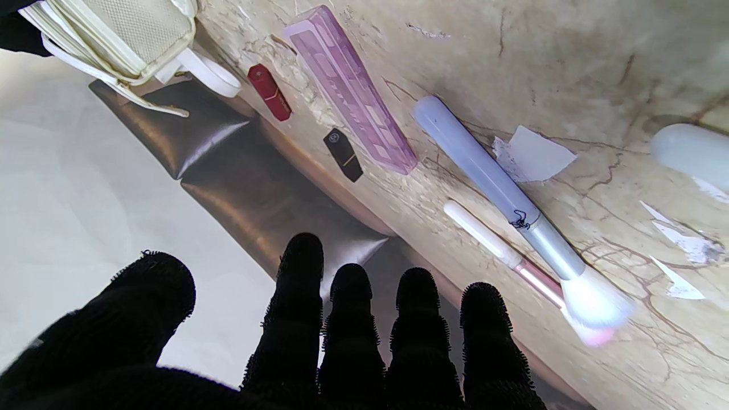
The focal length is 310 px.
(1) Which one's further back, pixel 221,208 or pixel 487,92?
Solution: pixel 221,208
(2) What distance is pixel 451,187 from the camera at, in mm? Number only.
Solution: 225
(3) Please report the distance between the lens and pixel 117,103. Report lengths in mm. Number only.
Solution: 699
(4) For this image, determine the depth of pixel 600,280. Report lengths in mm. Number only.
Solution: 164
